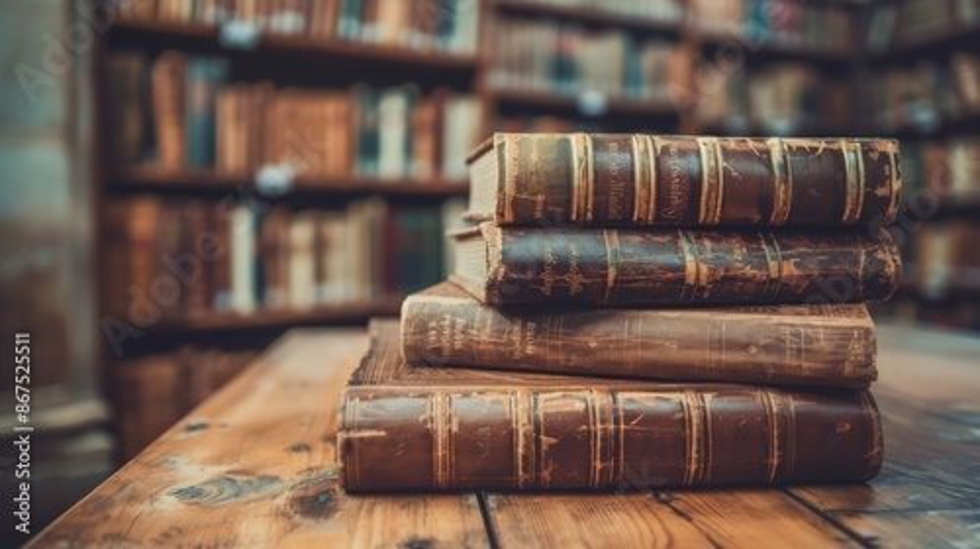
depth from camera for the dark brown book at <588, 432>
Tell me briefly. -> Looks like 379 mm.
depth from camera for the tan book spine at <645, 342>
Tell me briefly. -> Looks like 397 mm.
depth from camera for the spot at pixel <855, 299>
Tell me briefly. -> Looks like 410 mm.
